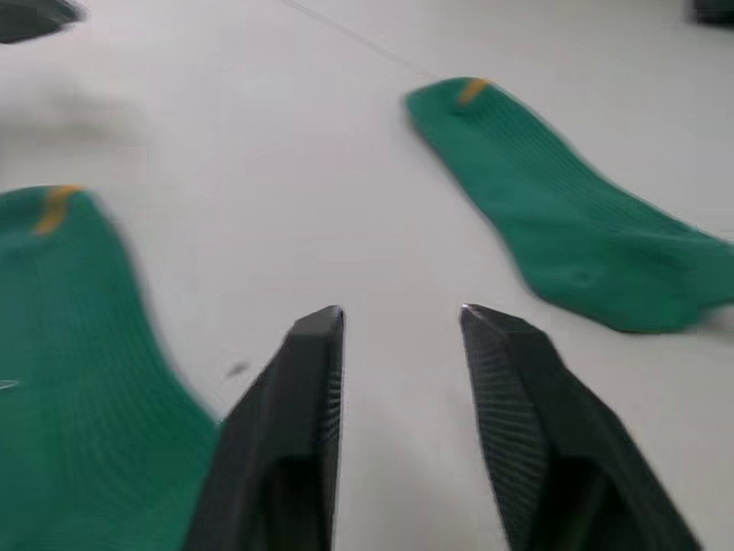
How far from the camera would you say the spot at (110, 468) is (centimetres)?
14.9 centimetres
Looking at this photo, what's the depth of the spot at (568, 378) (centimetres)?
6.7 centimetres
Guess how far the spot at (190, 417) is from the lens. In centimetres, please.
16.1 centimetres
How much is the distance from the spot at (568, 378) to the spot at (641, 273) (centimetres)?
16.6 centimetres
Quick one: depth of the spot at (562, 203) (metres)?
0.239 metres
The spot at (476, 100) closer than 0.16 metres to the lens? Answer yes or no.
No
